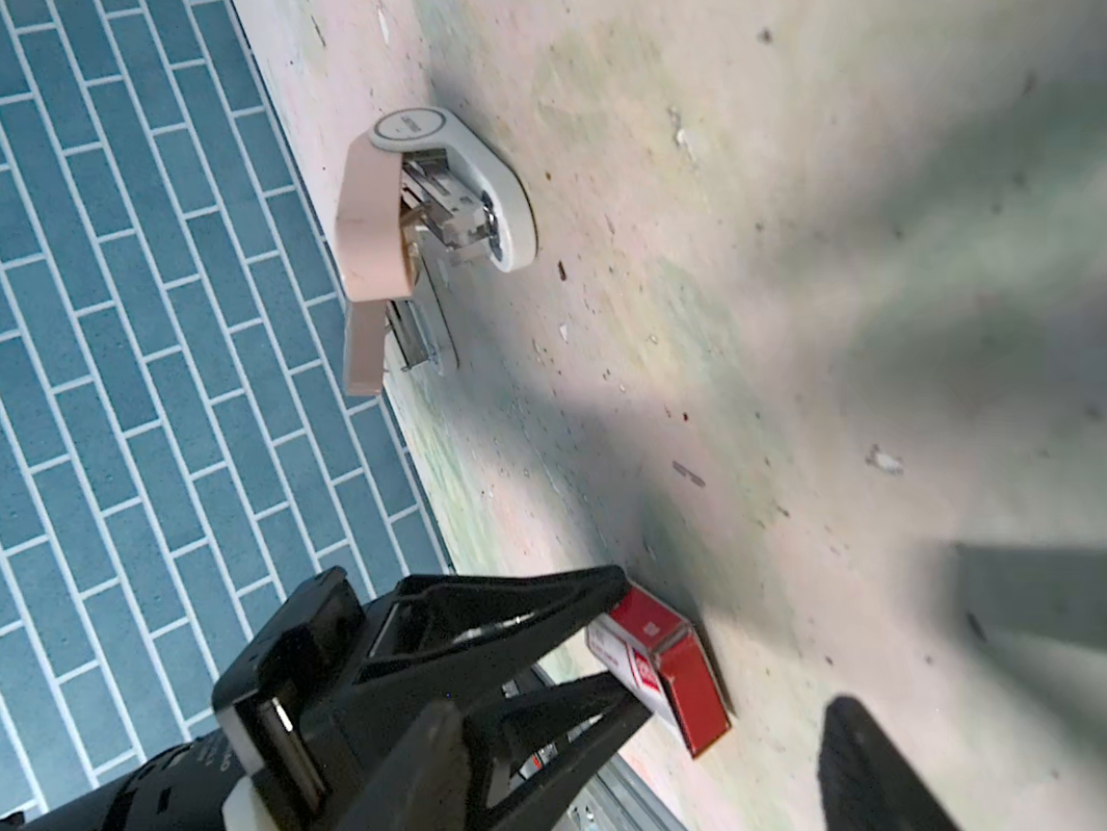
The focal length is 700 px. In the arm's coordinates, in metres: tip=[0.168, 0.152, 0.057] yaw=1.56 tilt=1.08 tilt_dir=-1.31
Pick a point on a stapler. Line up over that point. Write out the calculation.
Stapler: pixel (430, 183)
Where the gripper would land: (869, 582)
Error right in the picture ~ -0.147 m
Error up in the picture ~ 0.002 m
Picture right, in the arm's axes = (cos(yaw), sin(yaw)) = (cos(1.56), sin(1.56)) = (0.011, 1.000)
Picture up, in the arm's axes = (-sin(yaw), cos(yaw)) = (-1.000, 0.011)
Move = error right * picture right + error up * picture up = -0.147 * (0.011, 1.000) + 0.002 * (-1.000, 0.011) = (-0.004, -0.147) m
New position = tip + move = (0.168, 0.152) + (-0.004, -0.147) = (0.164, 0.005) m
Distance to move = sqrt((-0.004)**2 + (-0.147)**2) = 0.147 m
Lined up to begin with (within 0.02 m)? 0.147 >= 0.02, so no
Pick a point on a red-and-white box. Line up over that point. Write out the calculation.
Red-and-white box: pixel (646, 642)
Where the gripper would land: (869, 582)
Error right in the picture ~ -0.040 m
Error up in the picture ~ -0.070 m
Picture right, in the arm's axes = (cos(yaw), sin(yaw)) = (cos(1.56), sin(1.56)) = (0.011, 1.000)
Picture up, in the arm's axes = (-sin(yaw), cos(yaw)) = (-1.000, 0.011)
Move = error right * picture right + error up * picture up = -0.040 * (0.011, 1.000) + (-0.070) * (-1.000, 0.011) = (0.070, -0.041) m
New position = tip + move = (0.168, 0.152) + (0.070, -0.041) = (0.238, 0.111) m
Distance to move = sqrt(0.070**2 + (-0.041)**2) = 0.081 m
Lined up to begin with (within 0.02 m)? 0.081 >= 0.02, so no
